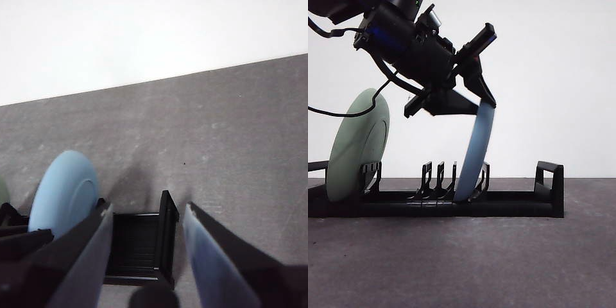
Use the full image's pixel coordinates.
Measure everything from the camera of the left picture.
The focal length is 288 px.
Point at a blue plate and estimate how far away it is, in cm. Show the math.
Location: (64, 193)
Edge pixels: (51, 230), (85, 157)
Size in the image = √((85 − 51)² + (230 − 157)²) = 81 px
True size ≈ 10.6 cm
Depth = focal length × true size / size in the image = 288 × 10.6 / 81 = 37.7 cm
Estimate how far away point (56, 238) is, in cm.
33.6
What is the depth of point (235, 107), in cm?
61.2
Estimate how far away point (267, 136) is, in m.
0.538
